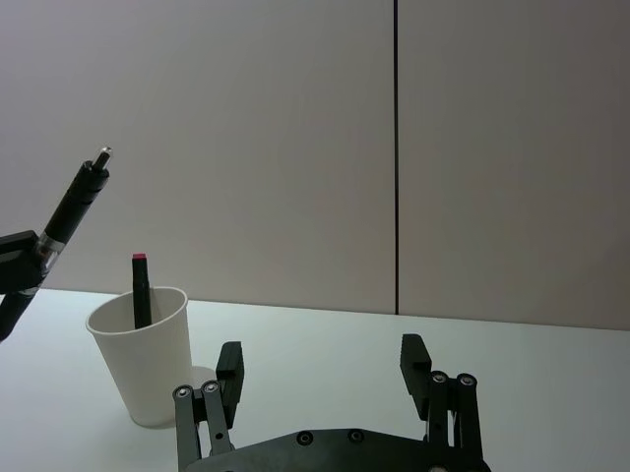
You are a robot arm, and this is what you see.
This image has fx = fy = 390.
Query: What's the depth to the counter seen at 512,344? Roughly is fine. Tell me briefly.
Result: The depth of the counter seen at 512,344 is 0.44 m.
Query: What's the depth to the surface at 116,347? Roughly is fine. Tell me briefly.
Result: The depth of the surface at 116,347 is 0.32 m.
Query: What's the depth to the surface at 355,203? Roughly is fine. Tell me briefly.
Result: The depth of the surface at 355,203 is 0.48 m.
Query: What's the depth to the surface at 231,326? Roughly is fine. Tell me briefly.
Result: The depth of the surface at 231,326 is 0.52 m.
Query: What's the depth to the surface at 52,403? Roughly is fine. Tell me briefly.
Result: The depth of the surface at 52,403 is 0.41 m.
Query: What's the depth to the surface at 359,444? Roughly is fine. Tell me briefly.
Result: The depth of the surface at 359,444 is 0.10 m.
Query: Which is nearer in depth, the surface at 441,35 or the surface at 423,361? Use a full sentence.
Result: For the surface at 441,35 versus the surface at 423,361, closer to the camera is the surface at 423,361.
